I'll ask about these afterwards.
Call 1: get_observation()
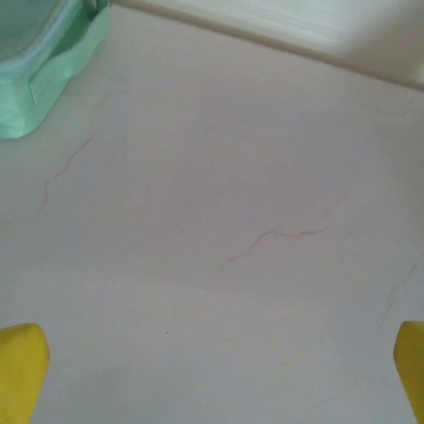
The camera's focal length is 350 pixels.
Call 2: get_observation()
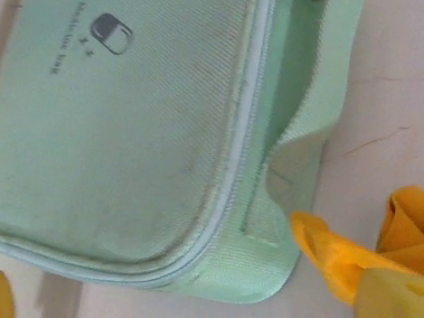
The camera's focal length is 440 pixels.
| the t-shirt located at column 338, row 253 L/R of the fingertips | right |
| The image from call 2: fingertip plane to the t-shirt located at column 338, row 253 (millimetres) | 50 |
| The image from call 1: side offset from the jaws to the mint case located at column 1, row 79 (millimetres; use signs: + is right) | -173 |
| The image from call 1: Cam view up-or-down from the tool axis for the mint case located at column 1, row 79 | up |
